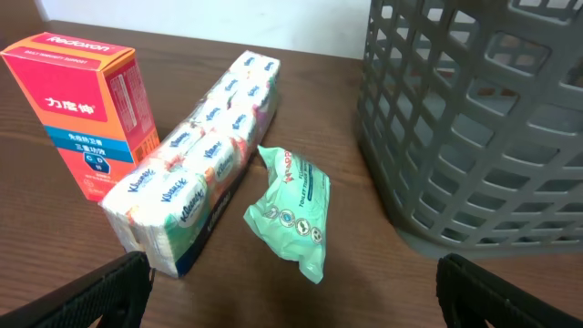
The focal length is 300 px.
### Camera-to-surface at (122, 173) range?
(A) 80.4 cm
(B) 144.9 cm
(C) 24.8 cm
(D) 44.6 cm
C

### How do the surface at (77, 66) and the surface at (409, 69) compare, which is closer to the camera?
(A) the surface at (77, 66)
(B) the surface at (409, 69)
A

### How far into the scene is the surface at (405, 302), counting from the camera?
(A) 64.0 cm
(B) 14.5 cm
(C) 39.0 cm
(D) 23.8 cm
D

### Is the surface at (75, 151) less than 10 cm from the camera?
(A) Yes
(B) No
B

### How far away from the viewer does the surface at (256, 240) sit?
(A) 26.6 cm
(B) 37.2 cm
A

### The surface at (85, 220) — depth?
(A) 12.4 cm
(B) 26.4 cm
B

